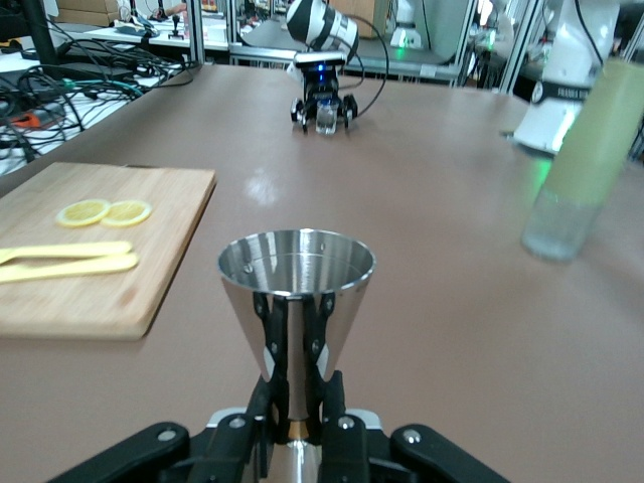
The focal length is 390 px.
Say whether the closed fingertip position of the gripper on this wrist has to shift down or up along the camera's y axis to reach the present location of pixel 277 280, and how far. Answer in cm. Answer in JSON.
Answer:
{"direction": "up", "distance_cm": 5.1}

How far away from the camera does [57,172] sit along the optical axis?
558mm

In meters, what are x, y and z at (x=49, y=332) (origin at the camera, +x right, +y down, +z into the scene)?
(-0.230, 0.072, 0.322)

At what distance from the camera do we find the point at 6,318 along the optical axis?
32.0cm

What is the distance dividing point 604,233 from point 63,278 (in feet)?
2.31

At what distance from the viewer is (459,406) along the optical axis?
0.31 metres

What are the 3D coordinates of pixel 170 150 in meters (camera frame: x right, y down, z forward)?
(-0.283, -0.174, 0.708)

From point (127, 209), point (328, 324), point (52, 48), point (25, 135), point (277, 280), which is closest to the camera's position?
point (328, 324)

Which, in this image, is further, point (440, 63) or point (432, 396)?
point (440, 63)

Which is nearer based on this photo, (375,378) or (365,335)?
(375,378)

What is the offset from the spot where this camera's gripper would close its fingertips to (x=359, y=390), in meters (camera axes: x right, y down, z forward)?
(0.038, 0.055, 0.149)

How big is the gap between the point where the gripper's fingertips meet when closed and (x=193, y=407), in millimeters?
162

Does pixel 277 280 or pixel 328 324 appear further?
pixel 277 280

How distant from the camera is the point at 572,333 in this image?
392mm

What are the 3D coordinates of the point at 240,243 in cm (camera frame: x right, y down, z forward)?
(-2.7, -0.1, 12.4)

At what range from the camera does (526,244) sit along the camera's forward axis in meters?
0.53

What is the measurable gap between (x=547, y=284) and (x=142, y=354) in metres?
0.44

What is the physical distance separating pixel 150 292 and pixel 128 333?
46 mm

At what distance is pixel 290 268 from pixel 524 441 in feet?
0.87

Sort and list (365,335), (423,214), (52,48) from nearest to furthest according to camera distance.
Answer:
(365,335), (423,214), (52,48)

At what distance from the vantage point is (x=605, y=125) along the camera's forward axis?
1.369ft

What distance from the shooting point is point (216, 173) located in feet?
2.10

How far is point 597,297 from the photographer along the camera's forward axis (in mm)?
447

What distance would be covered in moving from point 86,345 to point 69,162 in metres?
0.39

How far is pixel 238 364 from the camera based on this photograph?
0.32 metres

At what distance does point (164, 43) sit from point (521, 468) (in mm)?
2305

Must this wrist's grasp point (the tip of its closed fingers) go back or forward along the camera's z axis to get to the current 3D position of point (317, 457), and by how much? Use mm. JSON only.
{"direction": "back", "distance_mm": 33}
